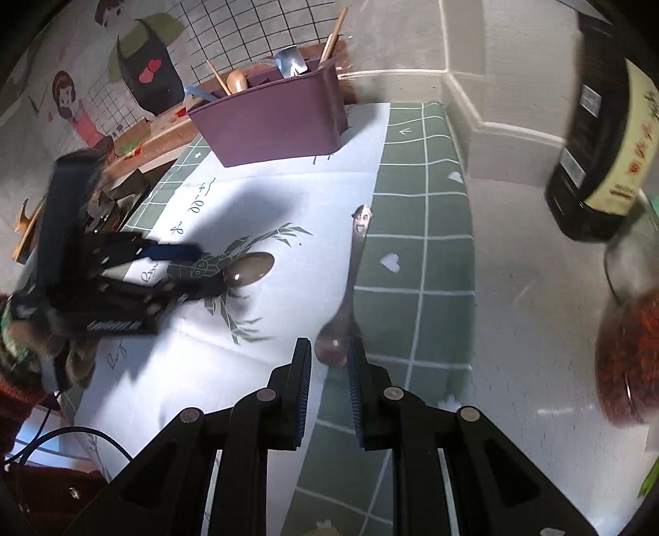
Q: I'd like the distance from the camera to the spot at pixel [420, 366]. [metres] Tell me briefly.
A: Roughly 0.131 meters.
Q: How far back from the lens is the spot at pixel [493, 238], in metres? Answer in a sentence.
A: The spot at pixel [493, 238] sits about 0.169 meters away.
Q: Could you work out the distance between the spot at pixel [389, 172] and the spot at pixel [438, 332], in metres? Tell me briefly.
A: Straight line: 0.163 meters.
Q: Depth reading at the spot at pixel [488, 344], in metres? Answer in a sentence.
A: It's 0.134 meters away.
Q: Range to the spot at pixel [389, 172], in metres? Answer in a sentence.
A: Its depth is about 0.227 meters.
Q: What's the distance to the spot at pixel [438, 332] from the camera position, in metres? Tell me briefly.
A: Looks like 0.138 meters.
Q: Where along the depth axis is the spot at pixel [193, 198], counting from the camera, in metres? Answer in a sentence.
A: The spot at pixel [193, 198] sits about 0.299 meters away.
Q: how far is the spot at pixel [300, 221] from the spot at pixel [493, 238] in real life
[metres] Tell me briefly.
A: Best guess: 0.167 meters.
